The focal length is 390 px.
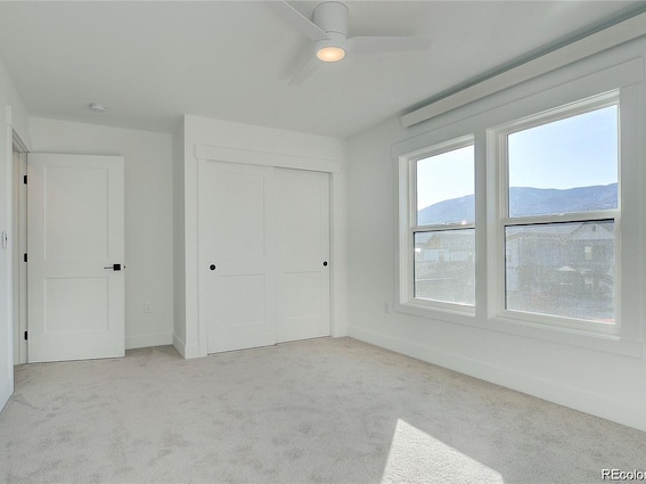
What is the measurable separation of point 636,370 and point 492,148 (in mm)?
1789

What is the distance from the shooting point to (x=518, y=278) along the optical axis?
3.08 meters

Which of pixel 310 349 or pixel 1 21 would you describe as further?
pixel 310 349

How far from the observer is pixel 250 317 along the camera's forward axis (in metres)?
4.23

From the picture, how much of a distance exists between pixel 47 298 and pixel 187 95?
241 centimetres

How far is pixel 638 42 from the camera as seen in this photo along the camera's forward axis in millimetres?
2349

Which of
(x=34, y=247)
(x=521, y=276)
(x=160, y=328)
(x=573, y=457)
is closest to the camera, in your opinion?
(x=573, y=457)

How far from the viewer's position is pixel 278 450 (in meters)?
2.08

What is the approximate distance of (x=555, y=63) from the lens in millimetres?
2656

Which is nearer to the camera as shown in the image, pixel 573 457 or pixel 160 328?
pixel 573 457

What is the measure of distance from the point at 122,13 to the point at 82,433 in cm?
242

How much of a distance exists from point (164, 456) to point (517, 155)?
10.3 ft

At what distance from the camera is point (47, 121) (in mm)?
3871

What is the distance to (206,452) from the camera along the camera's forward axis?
2056 millimetres

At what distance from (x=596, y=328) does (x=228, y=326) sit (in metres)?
3.16

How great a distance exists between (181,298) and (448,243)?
8.90 feet

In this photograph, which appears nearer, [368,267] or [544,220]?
[544,220]

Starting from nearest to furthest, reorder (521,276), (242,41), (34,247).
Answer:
(242,41) → (521,276) → (34,247)

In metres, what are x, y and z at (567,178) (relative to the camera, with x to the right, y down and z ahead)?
(1.70, -0.44, 2.79)

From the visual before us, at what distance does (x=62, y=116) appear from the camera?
381 centimetres

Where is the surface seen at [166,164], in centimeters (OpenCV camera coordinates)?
(-178, -88, 444)

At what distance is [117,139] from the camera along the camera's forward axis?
420 centimetres

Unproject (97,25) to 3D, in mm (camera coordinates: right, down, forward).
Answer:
(-1337, -1282, 2290)
